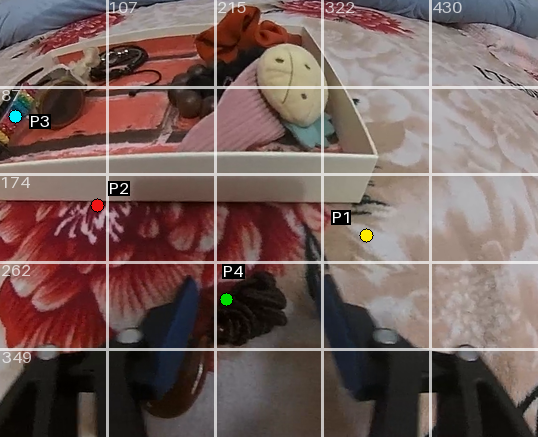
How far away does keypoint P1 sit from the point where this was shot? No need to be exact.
approx. 15 centimetres

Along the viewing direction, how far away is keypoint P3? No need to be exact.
approx. 16 centimetres

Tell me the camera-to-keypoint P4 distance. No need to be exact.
approx. 11 centimetres

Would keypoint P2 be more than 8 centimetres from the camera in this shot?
yes

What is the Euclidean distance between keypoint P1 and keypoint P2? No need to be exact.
approx. 15 centimetres

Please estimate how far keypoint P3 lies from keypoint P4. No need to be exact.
approx. 23 centimetres

